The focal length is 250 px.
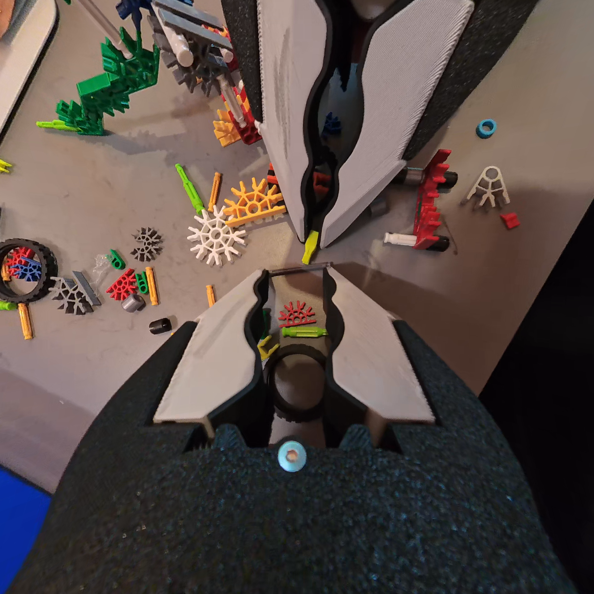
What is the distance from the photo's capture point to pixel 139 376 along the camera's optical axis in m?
0.07

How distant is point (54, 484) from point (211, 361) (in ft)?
0.62

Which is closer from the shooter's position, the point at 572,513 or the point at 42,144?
the point at 572,513

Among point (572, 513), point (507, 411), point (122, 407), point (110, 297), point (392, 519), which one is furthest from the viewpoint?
point (110, 297)

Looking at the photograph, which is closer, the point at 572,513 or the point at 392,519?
the point at 392,519

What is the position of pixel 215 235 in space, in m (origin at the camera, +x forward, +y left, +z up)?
(0.162, 0.053, 0.040)

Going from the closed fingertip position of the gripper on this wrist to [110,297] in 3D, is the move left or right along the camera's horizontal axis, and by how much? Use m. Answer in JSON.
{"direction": "left", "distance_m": 0.123}

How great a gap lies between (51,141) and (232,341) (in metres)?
0.22

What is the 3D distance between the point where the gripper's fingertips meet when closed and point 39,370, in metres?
0.19

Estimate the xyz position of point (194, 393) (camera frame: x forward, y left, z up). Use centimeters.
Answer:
(6.8, 2.8, -2.6)

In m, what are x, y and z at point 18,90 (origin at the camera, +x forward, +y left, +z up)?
(0.181, 0.202, 0.150)

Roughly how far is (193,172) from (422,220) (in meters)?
0.15

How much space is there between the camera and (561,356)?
0.402ft

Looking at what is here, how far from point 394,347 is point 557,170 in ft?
0.52

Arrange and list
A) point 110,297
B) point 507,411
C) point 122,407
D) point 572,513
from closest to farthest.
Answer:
point 122,407, point 572,513, point 507,411, point 110,297

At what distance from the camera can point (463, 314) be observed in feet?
0.47

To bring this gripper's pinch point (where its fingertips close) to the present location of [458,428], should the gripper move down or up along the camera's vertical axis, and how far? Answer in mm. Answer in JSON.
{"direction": "down", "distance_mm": 47}

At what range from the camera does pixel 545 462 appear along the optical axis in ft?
0.38

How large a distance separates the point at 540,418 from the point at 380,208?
0.434ft

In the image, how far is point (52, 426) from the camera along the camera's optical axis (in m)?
0.17

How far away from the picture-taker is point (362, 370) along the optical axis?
0.07 metres

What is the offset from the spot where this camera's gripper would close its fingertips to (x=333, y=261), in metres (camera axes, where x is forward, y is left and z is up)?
(0.002, -0.022, 0.007)

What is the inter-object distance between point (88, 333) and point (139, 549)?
174 millimetres

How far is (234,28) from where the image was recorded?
0.09 meters

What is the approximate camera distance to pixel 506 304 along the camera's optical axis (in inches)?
5.56

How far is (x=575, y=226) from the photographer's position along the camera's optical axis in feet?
0.46

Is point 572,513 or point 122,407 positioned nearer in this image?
point 122,407
